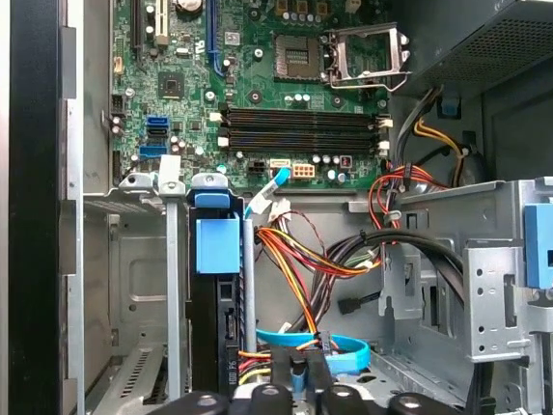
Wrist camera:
**Is the surface at x=99, y=313 nearer to the point the photo was taken from than the surface at x=69, y=244? Yes or no?**
No

**camera distance: the surface at x=537, y=355 less than the surface at x=353, y=204? Yes or no?**
Yes

**Which is closer to where the photo was taken from, the surface at x=15, y=153 or the surface at x=495, y=163?**
The surface at x=15, y=153 is nearer the lens.

**Compute the depth of the surface at x=165, y=183 in camera coordinates. Give it in mm. No need to be exact.**
That's 179 mm.

